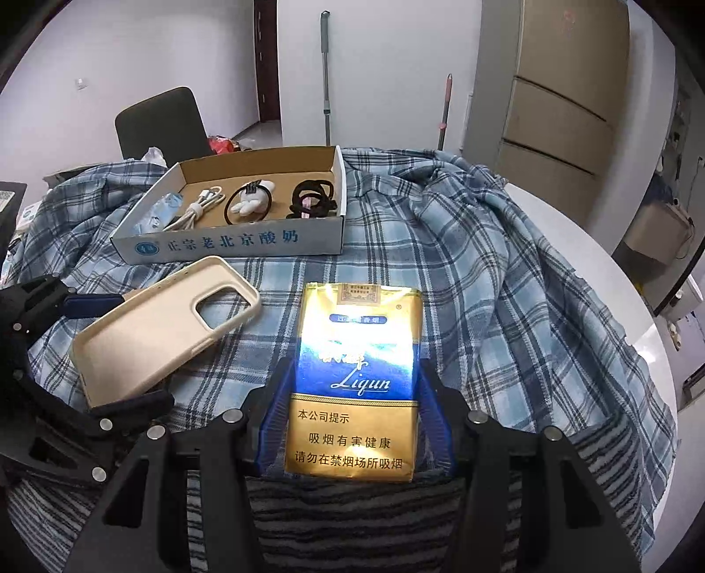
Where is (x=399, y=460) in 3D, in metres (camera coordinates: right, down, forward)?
(0.019, 0.065, 0.091)

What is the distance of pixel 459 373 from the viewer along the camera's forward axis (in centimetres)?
14.0

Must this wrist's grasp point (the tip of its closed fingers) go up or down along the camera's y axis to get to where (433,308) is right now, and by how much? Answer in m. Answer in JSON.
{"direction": "up", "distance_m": 0.026}

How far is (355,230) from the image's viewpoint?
26.3 cm

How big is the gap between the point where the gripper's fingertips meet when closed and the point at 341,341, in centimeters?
2.2

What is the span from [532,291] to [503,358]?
66mm

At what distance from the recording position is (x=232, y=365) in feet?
0.531

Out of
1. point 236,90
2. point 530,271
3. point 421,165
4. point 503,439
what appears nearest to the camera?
point 503,439

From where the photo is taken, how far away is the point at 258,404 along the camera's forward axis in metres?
0.083

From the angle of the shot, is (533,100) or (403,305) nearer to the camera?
(403,305)

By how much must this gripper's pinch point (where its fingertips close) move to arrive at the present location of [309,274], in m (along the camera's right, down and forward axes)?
(-0.034, -0.053, 0.084)

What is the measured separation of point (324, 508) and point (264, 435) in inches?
2.03

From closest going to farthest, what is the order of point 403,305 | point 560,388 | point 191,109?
point 403,305
point 560,388
point 191,109

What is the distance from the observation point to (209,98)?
205.7 cm

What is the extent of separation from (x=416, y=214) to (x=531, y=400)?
0.660ft

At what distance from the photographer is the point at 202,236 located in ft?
0.662

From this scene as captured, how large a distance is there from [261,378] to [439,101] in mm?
1396

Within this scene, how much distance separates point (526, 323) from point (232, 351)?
0.708ft

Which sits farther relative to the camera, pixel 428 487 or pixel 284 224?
pixel 284 224

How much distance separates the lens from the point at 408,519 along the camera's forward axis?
0.256 ft

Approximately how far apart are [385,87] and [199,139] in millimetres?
878

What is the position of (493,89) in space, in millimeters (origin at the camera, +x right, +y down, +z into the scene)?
(553, -797, 714)

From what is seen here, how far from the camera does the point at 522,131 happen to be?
2.196 feet

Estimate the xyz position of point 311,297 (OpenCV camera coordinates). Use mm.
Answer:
(-18, 1, 125)

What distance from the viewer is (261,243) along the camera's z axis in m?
0.217

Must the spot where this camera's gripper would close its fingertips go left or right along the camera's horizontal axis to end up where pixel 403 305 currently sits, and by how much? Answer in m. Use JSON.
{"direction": "right", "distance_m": 0.022}

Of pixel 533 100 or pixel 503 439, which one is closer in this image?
pixel 503 439
